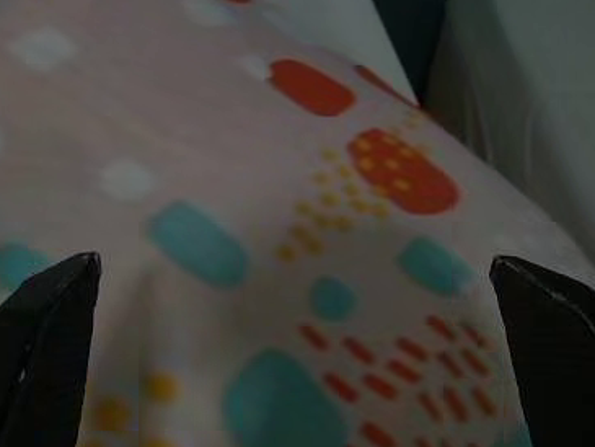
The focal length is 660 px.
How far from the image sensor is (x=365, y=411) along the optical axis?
0.495 feet

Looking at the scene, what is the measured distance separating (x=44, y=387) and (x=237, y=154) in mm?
102

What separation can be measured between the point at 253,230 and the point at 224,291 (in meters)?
0.017

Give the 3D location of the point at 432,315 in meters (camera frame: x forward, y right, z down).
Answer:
(0.162, 0.031, 0.022)

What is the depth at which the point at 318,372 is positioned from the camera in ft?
0.505

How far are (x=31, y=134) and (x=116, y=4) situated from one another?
0.167 feet

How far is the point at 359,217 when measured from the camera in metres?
0.173

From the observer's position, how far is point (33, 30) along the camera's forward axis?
0.179 m

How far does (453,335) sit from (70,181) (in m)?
0.099

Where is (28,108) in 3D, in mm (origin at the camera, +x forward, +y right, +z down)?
(169, -71, -30)

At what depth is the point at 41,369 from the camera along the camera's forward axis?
3.18 inches

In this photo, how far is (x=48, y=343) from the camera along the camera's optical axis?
83mm

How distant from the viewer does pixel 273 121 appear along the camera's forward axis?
0.184 m

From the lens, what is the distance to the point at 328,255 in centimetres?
16.7

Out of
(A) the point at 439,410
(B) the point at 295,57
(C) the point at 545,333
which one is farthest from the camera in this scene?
(B) the point at 295,57

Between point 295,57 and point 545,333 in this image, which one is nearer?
point 545,333

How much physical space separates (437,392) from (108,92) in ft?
0.368

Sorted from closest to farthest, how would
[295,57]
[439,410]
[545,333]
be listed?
[545,333] → [439,410] → [295,57]

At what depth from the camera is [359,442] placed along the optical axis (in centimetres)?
14.7

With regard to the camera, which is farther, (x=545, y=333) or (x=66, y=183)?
(x=66, y=183)

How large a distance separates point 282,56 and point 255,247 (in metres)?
0.069

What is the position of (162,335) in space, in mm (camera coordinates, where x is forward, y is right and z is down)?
(150, -31, 25)
